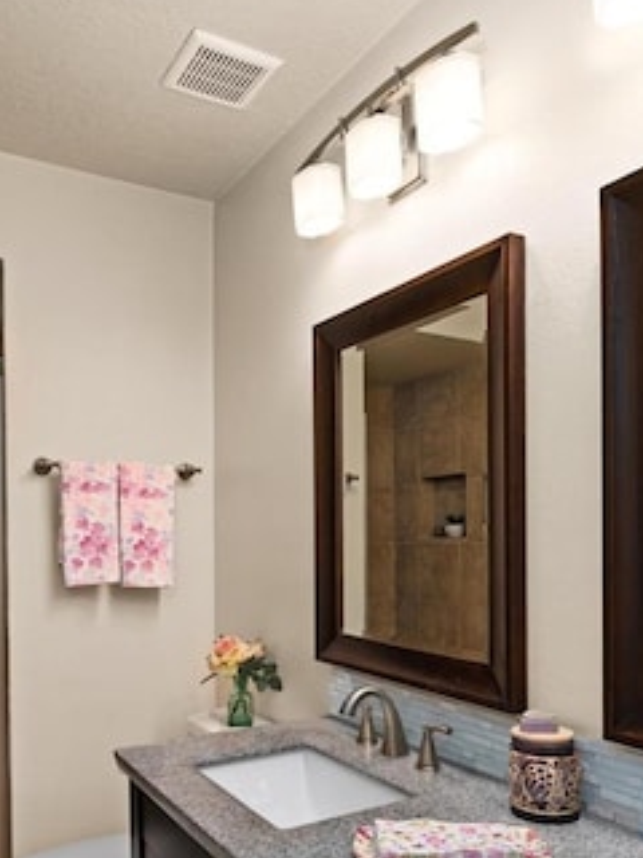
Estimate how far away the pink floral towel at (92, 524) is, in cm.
232.0
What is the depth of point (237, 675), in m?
2.16
